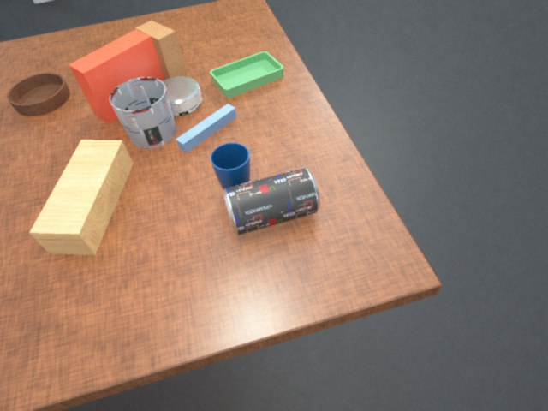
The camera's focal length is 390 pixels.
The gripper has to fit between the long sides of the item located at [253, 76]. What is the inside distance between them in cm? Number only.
7.1
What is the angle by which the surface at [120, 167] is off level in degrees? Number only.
90
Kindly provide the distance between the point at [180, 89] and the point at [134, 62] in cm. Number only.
9.2
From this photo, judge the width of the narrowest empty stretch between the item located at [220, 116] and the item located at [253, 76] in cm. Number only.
4.5
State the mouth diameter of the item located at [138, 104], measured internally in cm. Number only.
8.8
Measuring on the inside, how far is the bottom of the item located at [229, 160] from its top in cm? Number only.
6.6
